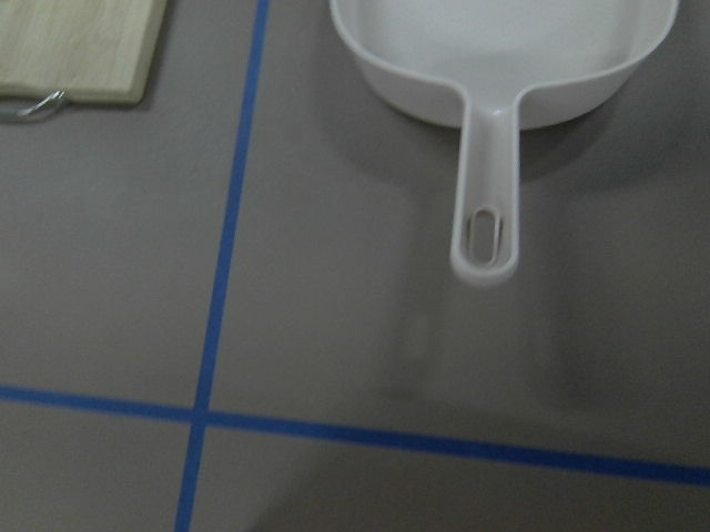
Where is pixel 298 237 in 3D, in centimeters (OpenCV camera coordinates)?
(-3.9, -2.2, 35.5)

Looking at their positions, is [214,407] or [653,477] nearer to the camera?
[653,477]

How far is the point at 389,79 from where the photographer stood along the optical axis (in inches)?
12.89

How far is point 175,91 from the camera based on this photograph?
40.0 centimetres

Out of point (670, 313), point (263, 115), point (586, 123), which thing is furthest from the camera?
point (263, 115)

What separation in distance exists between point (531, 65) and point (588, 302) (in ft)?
0.560

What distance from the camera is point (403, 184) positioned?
1.163 feet

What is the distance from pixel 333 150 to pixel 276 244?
7.9 centimetres

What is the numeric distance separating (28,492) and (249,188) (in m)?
0.247

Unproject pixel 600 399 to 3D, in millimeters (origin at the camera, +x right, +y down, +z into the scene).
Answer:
(144, 77, 302)

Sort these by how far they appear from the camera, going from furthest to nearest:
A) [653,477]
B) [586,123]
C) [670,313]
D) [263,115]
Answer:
1. [263,115]
2. [586,123]
3. [670,313]
4. [653,477]

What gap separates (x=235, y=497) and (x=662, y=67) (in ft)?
1.307

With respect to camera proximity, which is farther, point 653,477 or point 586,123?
point 586,123

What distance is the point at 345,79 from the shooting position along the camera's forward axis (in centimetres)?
38.2

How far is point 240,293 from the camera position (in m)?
0.350

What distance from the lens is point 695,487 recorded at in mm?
284

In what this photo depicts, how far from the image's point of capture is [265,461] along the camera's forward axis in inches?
12.56

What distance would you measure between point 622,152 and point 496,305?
0.133m

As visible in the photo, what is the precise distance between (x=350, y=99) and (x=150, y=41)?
170mm

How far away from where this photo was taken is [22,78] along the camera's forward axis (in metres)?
0.406

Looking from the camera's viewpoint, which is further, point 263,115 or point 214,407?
point 263,115

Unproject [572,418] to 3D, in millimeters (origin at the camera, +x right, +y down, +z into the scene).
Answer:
(127, 87, 301)

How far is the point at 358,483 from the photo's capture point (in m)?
0.308
